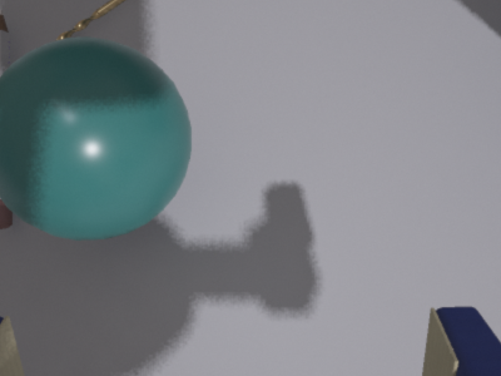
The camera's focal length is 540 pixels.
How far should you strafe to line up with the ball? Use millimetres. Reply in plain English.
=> The left/right displacement of the ball relative to the tool tip is 41 mm to the left.
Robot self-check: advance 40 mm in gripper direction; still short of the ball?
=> Yes.
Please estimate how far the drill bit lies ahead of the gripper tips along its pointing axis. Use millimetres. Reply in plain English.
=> The fingertips would come level with the drill bit after a forward move of 158 mm.
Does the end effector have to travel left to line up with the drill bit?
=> Yes.
